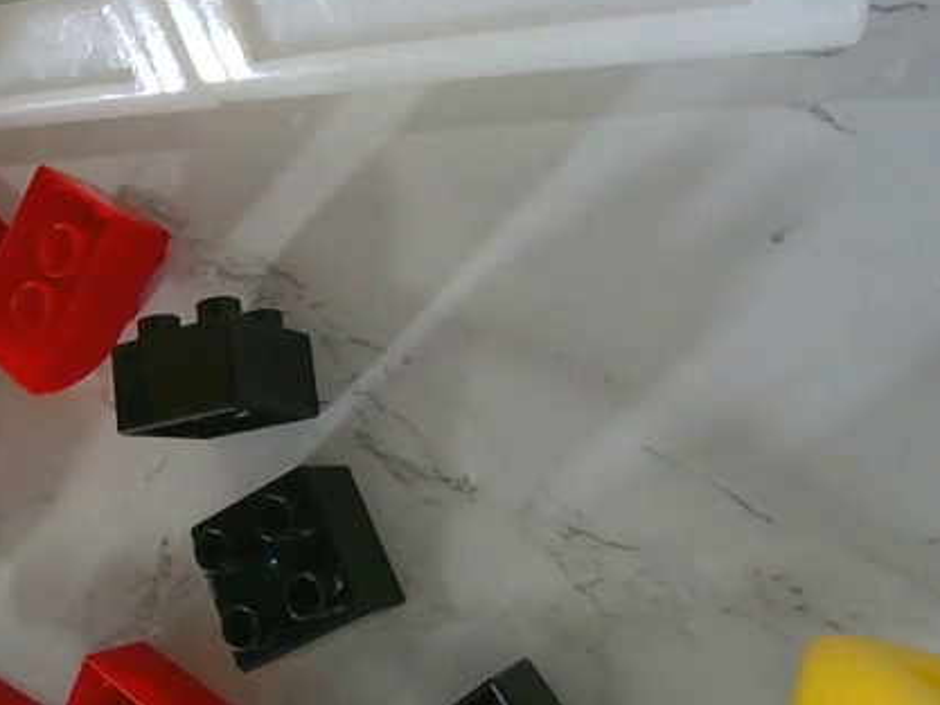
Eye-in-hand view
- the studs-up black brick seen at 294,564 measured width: 3.5 centimeters.
